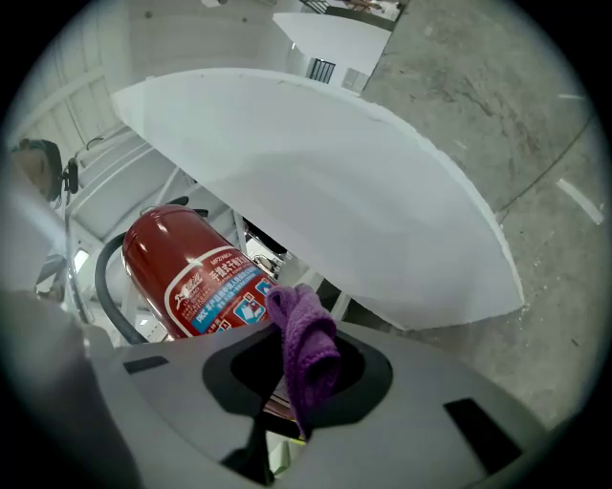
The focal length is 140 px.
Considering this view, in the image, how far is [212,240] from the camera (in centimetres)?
13.5

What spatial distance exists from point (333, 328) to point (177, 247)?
5.75 inches

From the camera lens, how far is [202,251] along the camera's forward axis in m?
0.118

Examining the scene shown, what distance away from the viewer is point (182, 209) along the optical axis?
0.461 ft

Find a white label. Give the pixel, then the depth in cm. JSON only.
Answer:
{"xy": [215, 284], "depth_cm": 10.5}

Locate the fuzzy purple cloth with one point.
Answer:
[306, 349]

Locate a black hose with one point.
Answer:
(101, 282)

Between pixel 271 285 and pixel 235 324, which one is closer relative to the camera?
pixel 235 324

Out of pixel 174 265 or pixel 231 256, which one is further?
pixel 231 256

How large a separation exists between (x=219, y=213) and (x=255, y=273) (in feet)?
1.611

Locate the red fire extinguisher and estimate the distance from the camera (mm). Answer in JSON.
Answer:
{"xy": [186, 272], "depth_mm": 100}

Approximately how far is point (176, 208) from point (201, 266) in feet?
0.301

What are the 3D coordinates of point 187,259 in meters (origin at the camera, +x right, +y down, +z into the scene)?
(-0.103, 0.013, 0.107)

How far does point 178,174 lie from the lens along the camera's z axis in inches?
21.96

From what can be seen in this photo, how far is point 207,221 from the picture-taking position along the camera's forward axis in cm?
47.8

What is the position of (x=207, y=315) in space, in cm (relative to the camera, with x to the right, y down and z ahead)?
(-7.4, 5.4, 9.0)

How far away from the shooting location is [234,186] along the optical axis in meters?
0.191

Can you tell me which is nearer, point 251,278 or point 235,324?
point 235,324

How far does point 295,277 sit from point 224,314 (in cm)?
58.2

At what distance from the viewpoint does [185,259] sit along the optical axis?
0.106 meters

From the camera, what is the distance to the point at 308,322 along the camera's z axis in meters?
0.072
